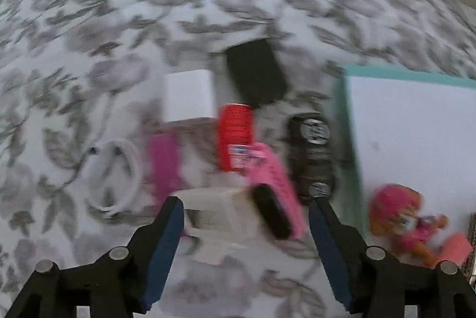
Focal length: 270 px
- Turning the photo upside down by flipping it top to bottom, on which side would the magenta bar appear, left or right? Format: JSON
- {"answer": "left"}
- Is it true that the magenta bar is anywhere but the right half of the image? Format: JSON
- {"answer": "yes"}
